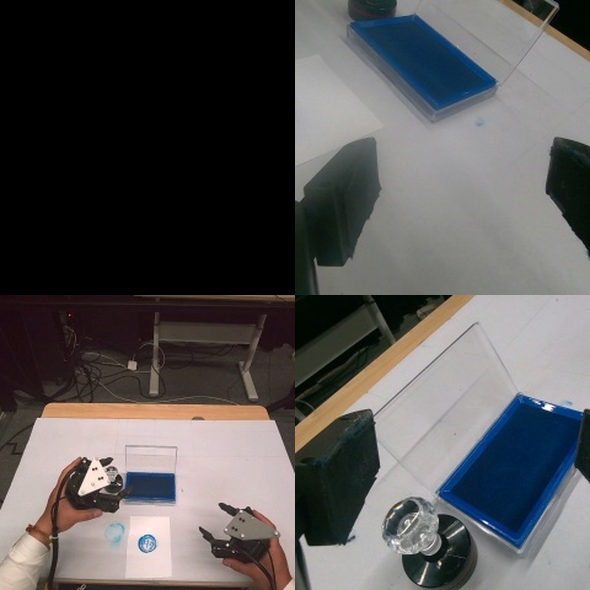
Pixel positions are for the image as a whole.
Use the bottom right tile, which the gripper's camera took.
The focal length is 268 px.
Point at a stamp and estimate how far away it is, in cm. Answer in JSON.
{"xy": [427, 541], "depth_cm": 15.8}
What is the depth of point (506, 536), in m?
0.19
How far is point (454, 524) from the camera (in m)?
0.20
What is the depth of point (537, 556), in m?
0.19
